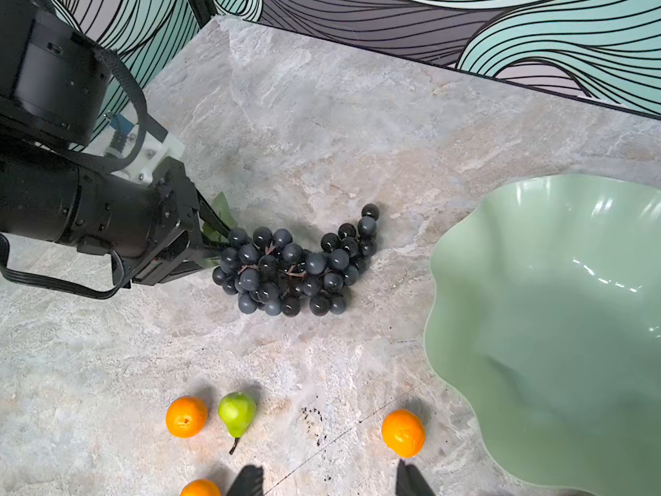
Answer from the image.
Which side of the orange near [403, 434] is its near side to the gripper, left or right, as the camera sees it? left
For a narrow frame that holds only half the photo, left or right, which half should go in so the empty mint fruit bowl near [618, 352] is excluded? left
